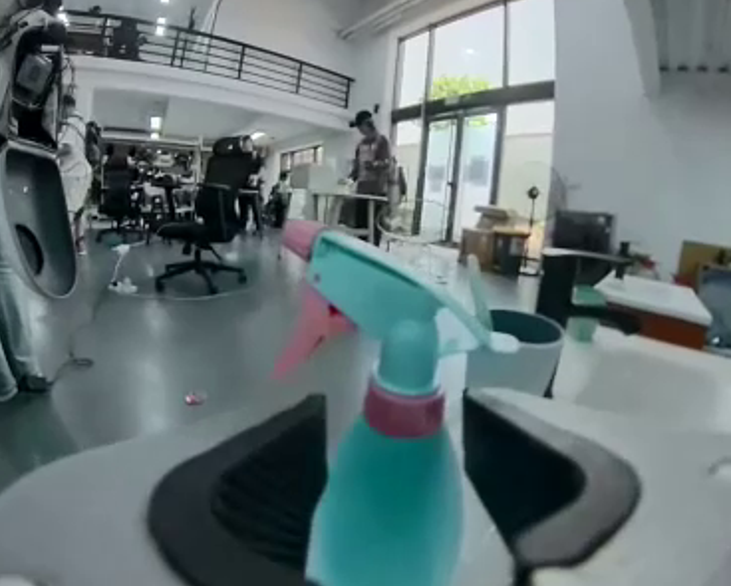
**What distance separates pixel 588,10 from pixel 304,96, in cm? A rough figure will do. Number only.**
484

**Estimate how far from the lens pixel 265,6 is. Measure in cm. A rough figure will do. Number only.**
398

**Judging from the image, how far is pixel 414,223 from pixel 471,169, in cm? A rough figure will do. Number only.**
136

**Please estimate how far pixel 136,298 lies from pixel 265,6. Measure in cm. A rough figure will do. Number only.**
588

